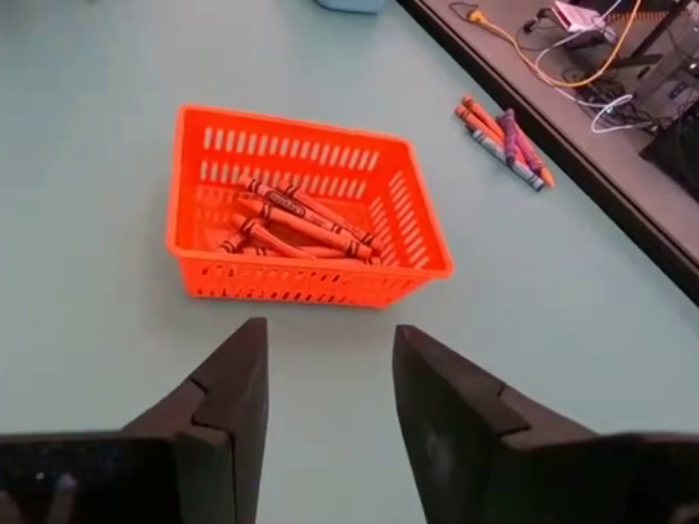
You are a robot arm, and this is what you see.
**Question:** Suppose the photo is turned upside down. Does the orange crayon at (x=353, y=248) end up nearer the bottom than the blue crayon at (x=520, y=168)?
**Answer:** no

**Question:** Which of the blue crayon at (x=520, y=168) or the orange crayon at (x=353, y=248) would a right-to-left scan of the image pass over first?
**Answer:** the blue crayon

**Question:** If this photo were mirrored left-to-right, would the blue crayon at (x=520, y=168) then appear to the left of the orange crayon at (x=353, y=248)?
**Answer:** yes

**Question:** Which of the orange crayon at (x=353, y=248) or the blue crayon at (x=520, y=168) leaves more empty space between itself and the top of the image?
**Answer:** the orange crayon

